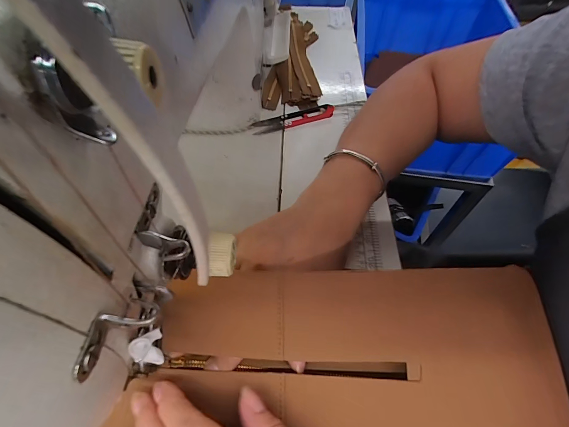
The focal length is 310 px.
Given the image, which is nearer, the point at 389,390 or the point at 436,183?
the point at 389,390

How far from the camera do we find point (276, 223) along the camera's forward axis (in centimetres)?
24.6

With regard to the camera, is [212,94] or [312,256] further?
[212,94]

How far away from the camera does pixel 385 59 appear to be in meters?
0.946

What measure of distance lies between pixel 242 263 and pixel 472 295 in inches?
6.23

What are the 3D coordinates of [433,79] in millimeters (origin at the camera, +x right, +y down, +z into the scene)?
(153, -138, 315)

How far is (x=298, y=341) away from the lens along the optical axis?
206mm

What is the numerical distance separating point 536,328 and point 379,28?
88.3 cm

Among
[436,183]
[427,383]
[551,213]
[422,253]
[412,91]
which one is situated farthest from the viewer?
[436,183]

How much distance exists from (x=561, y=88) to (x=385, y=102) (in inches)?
5.26

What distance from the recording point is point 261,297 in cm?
20.7

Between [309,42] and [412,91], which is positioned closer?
[412,91]

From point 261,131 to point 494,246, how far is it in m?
1.112

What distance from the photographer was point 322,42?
1.707ft

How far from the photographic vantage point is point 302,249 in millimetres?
225

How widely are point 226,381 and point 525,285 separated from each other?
0.217 m

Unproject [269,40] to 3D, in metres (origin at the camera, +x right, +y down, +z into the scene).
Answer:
(-0.022, -0.249, 0.442)

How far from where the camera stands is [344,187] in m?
0.252

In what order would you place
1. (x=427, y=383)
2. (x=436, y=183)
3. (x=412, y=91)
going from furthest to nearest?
(x=436, y=183), (x=412, y=91), (x=427, y=383)

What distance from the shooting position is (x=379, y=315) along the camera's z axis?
0.674 ft

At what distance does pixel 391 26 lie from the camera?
0.879m

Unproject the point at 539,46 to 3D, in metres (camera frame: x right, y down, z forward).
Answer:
(0.197, -0.129, 0.236)

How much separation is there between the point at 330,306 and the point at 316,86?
1.064ft
